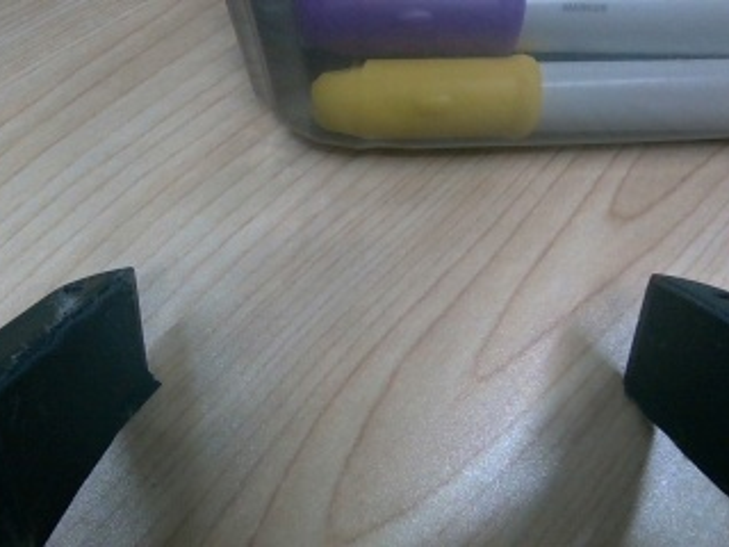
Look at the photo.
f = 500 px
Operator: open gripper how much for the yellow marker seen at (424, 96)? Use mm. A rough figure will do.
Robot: 16 mm
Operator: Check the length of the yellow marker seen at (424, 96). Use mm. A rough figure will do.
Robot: 48 mm
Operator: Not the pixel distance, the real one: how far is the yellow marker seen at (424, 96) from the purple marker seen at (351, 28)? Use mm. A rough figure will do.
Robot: 21 mm
